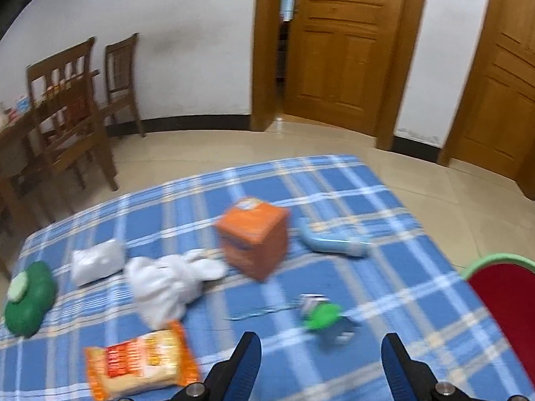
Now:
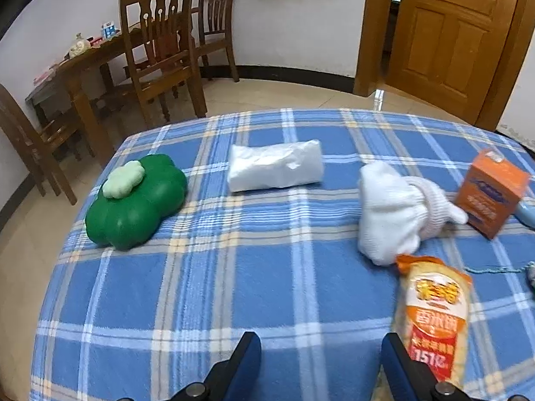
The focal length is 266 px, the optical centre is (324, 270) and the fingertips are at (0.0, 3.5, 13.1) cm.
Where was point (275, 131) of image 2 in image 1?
[113, 222]
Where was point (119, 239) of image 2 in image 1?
[22, 331]
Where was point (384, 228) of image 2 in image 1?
[151, 309]
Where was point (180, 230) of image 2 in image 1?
[53, 320]
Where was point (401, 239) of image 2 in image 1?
[166, 312]
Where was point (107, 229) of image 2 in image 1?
[15, 325]
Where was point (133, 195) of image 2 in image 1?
[25, 298]
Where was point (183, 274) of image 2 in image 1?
[55, 351]
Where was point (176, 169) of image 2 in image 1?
[48, 273]
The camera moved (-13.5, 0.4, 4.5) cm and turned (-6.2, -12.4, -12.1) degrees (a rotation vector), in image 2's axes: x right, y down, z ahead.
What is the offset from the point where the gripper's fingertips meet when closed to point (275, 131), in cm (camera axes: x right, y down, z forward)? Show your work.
Same point in image 1: (113, 222)
Lens distortion: too large to triangulate
Depth by eye ≈ 24.1 cm
Right of the camera ≈ -5.0 cm
Down from the camera ≈ -14.1 cm
Offset = (right, down, depth) - fingertips = (-5.0, -14.1, 24.1) - (0.0, 3.5, 13.1) = (-5.0, -17.6, 11.0) cm
Between the fingers? no
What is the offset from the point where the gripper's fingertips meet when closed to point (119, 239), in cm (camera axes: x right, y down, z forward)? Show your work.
Same point in image 1: (22, 331)
Lens distortion: too large to triangulate
Depth by eye ≈ 14.7 cm
Right of the camera ≈ -14.6 cm
Down from the camera ≈ -2.2 cm
Offset = (right, down, depth) - fingertips = (-14.6, -2.2, 14.7) - (0.0, 3.5, 13.1) = (-14.6, -5.7, 1.6) cm
Between the fingers? no
